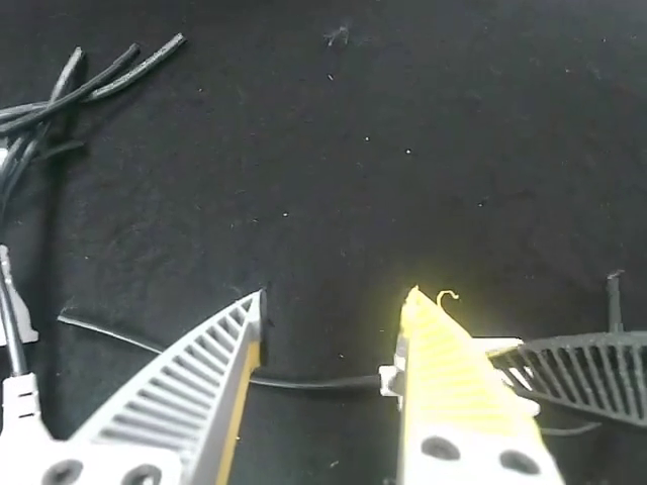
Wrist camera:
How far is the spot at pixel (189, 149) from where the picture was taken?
238 mm
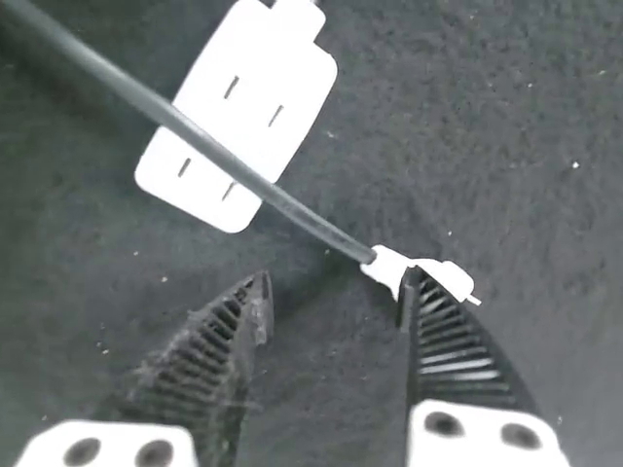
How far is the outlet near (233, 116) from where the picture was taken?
110 mm
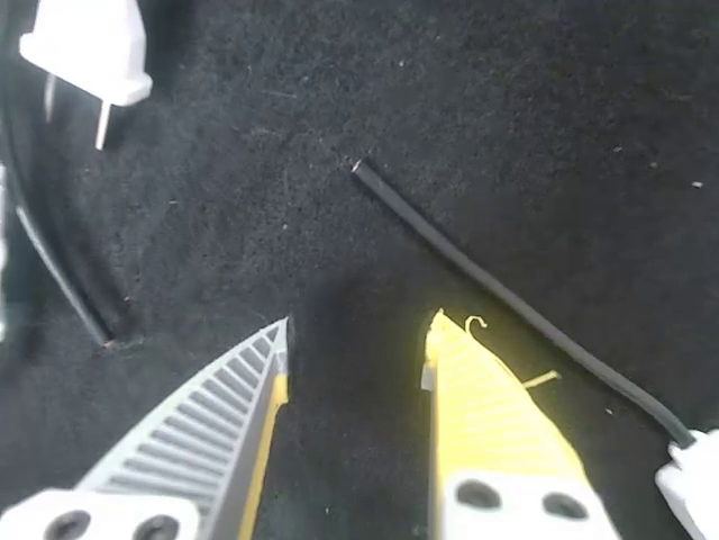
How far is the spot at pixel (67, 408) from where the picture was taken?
138 mm
